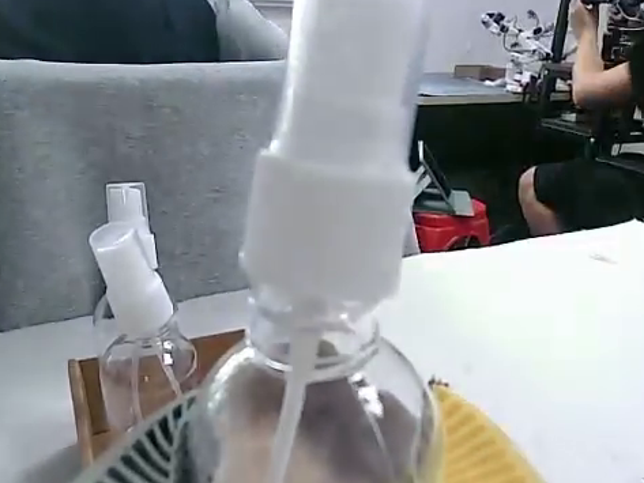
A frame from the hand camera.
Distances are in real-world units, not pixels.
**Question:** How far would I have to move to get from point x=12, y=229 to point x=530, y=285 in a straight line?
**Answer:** about 45.9 centimeters

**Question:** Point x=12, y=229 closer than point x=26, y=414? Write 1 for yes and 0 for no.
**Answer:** 0

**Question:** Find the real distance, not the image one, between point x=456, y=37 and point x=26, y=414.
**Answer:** about 239.7 centimeters

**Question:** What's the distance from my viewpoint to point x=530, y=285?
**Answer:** about 59.1 centimeters

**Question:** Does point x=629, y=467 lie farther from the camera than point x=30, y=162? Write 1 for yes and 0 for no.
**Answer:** 0

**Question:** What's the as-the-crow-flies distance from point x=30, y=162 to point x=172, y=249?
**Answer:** about 14.2 centimeters

